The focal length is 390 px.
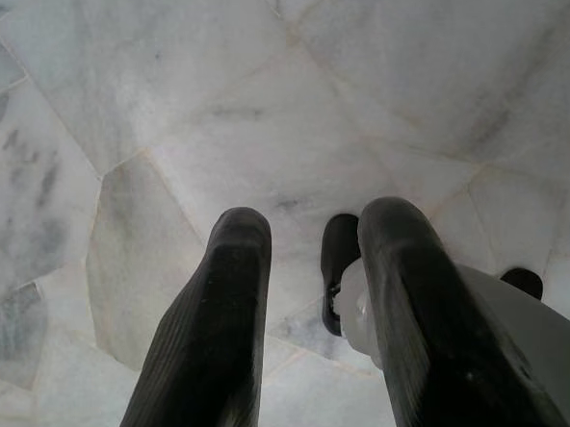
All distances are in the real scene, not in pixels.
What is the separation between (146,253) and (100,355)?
0.203 meters

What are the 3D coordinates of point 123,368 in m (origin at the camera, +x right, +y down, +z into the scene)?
(-0.284, 0.274, 0.694)

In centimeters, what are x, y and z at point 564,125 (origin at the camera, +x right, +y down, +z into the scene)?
(45.1, -14.2, 61.7)

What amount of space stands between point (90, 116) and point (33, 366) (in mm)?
458

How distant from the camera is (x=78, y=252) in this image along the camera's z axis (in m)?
0.685

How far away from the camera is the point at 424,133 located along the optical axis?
62.8 cm

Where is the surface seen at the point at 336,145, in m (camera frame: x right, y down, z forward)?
(0.084, -0.112, 0.639)

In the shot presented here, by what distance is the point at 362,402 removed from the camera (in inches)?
26.14

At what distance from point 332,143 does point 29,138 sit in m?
0.522

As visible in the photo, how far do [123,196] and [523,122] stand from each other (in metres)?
0.674

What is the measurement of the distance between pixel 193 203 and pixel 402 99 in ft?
1.270

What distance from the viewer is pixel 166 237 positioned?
673mm

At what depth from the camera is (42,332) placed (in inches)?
27.52

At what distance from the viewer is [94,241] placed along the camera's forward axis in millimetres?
681

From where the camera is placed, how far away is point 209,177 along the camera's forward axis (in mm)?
659

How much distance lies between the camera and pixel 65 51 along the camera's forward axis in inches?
25.96

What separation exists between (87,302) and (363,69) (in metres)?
0.618

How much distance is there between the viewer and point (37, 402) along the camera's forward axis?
71.1cm
